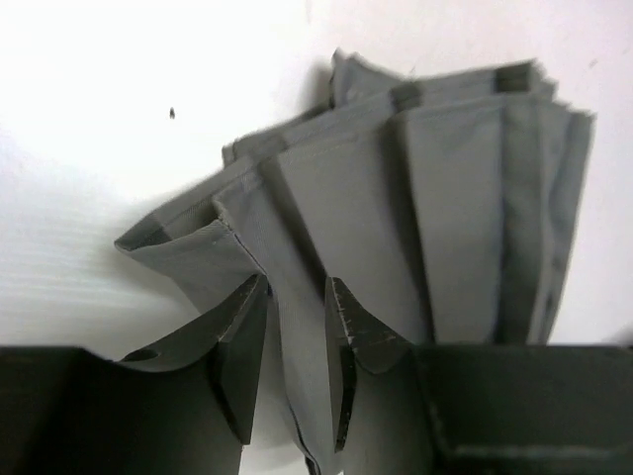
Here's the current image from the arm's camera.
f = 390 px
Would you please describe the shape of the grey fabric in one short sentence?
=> The grey fabric is gathered into a fan-like shape with several folds.
How far does the camera sit from the clothing near x=445, y=208?
=> ~22.7 cm
Say the depth of the table near x=119, y=80.
=> ~18.7 cm
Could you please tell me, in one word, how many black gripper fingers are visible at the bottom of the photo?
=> Two
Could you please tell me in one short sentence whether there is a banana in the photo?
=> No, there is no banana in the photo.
